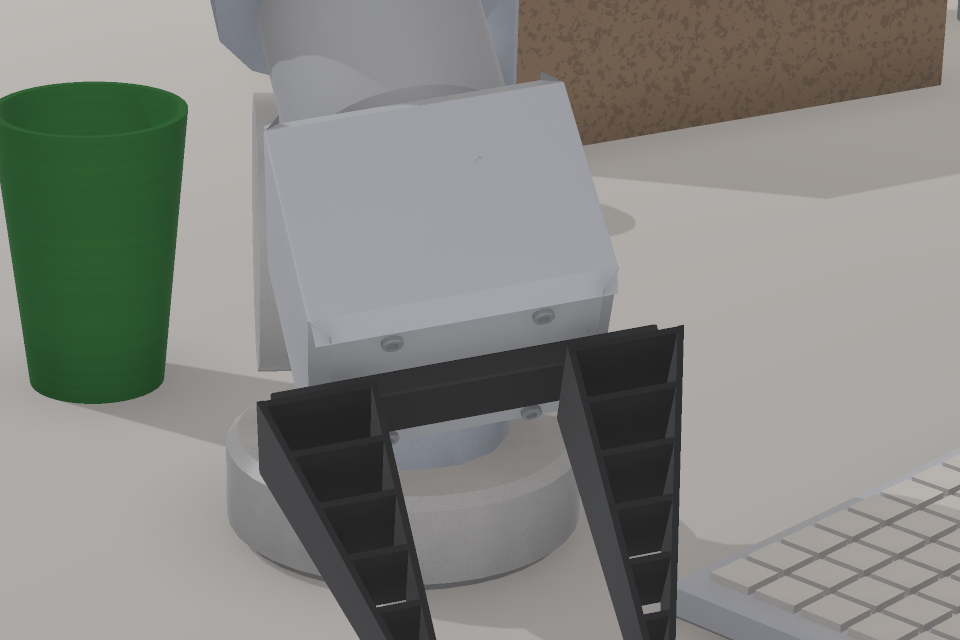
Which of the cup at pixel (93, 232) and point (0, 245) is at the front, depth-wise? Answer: It looks like the cup at pixel (93, 232) is nearer.
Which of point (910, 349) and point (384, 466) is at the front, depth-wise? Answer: It looks like point (384, 466) is nearer.
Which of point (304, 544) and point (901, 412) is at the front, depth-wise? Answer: It looks like point (304, 544) is nearer.
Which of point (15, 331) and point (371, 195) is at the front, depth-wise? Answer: It looks like point (371, 195) is nearer.
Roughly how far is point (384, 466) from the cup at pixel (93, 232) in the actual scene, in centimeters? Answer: About 49.7 centimetres, straight-line.
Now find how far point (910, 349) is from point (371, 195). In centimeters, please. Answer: I'd say 61.0 centimetres.
